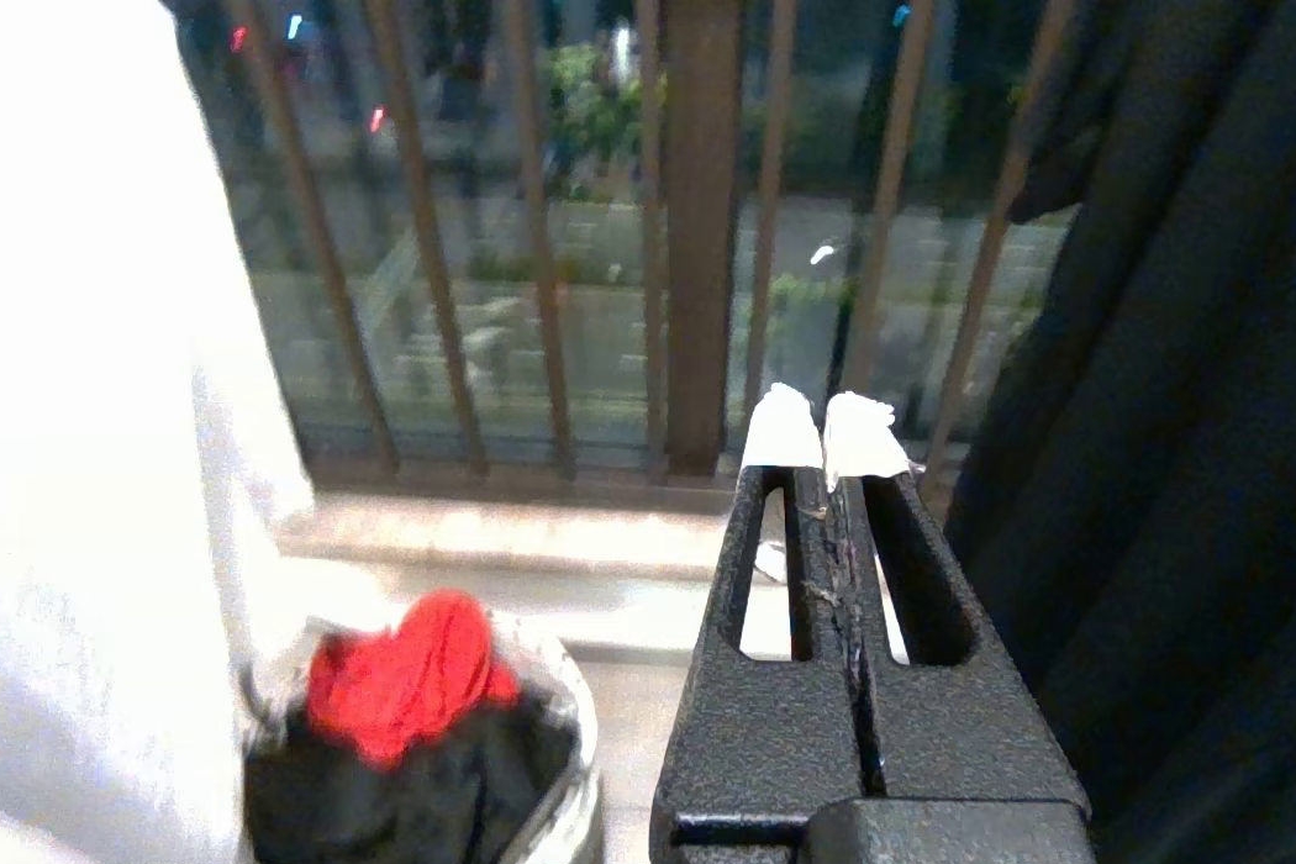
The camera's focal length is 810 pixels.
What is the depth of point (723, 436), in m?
1.13
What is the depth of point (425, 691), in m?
0.84
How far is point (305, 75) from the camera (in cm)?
83.4
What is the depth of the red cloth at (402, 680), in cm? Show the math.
Real size: about 12.4 cm
Edge pixels: (381, 634), (430, 739)
Apparent size = sqrt((430 - 381)^2 + (739 - 634)^2) = 116 px
Distance = focal length * real size / apparent size = 810 * 12.4 / 116 = 86.6 cm
